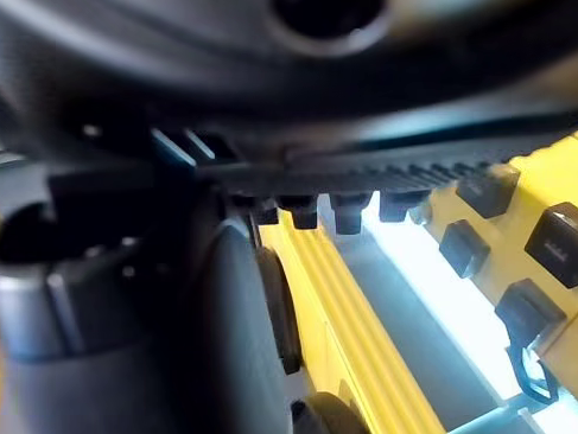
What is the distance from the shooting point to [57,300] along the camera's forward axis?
4.3cm

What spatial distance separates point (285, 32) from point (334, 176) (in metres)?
0.026

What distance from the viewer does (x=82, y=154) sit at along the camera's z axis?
57mm

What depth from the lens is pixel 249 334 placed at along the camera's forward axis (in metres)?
0.065

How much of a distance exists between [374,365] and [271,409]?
0.794ft

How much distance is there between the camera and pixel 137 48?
1.94 inches

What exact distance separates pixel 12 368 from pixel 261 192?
0.159 ft

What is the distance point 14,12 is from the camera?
0.048 m

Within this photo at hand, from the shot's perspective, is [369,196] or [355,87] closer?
[355,87]

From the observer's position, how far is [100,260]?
44 mm

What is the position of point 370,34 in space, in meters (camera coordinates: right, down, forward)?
(0.011, -0.024, 0.050)

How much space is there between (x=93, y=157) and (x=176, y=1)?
0.026 metres

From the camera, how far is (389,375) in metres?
0.279

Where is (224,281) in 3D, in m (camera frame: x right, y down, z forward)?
(-0.011, 0.011, 0.061)

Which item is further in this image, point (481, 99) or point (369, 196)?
point (369, 196)

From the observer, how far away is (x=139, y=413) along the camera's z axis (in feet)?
0.153

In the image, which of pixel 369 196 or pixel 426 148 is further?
pixel 369 196

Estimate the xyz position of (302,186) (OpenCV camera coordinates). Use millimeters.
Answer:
(3, -6, 72)

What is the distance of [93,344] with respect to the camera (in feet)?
0.146

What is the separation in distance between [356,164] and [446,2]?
0.99 inches
